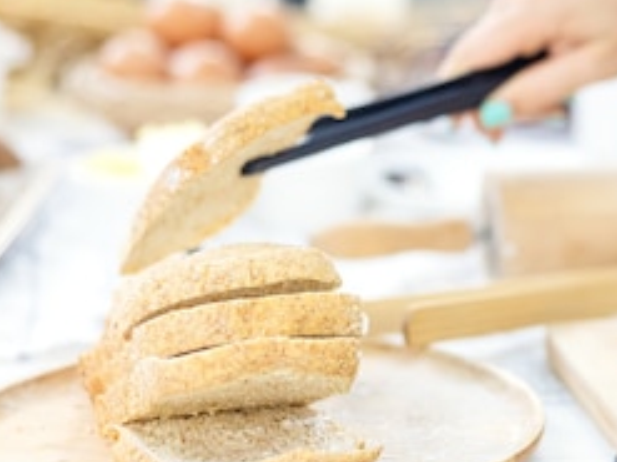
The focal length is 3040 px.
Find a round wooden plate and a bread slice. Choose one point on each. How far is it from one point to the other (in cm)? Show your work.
Round wooden plate: at (383, 405), depth ≈ 137.7 cm
Bread slice: at (241, 453), depth ≈ 126.6 cm
Offset in the image plane ≈ 5.5 cm
Depth offset = 137.7 - 126.6 = 11.1 cm
Straight-line distance = sqrt(offset in the image plane^2 + depth offset^2) = sqrt(5.5^2 + 11.1^2) = 12.4 cm
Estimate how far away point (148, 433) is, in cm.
127.6
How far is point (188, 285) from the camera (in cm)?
128.0
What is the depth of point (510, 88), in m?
1.616
